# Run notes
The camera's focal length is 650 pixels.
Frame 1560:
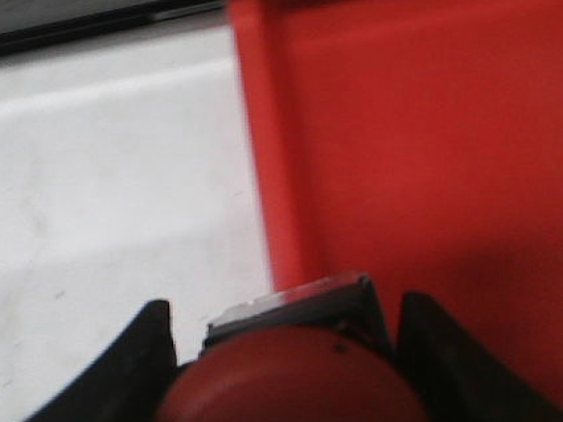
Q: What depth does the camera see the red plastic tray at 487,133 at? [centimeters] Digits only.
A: 29.5
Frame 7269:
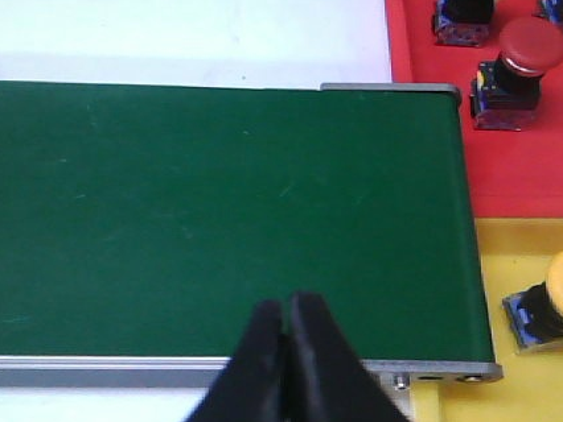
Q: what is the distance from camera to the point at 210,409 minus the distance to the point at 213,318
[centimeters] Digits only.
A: -22.5
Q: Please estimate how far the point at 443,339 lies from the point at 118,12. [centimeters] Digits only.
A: 32.4
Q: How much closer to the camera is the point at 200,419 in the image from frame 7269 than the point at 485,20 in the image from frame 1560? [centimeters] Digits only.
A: 22.7
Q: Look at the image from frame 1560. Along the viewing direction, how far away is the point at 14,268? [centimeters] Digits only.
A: 29.8
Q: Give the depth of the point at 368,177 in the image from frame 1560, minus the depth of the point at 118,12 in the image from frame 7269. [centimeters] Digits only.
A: -17.2
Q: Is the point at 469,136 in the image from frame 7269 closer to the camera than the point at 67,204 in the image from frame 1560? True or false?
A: False
